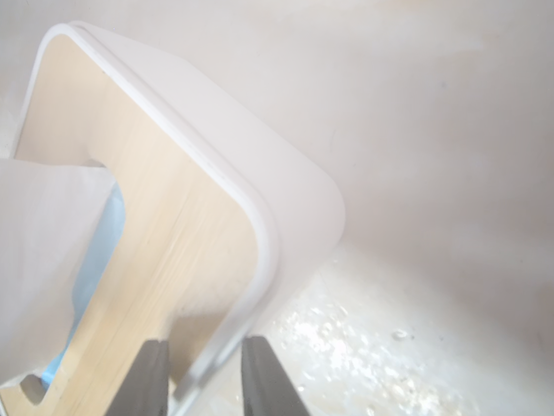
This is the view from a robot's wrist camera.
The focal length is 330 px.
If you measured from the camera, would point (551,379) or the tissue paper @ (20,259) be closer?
That would be the tissue paper @ (20,259).
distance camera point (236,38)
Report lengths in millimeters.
147 millimeters.
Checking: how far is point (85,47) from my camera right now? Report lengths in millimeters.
I'd say 98 millimeters.
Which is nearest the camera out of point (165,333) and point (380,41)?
Point (165,333) is the nearer one.
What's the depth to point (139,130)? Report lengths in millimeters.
Approximately 93 millimeters.
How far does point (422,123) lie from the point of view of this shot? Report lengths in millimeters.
Around 125 millimeters.
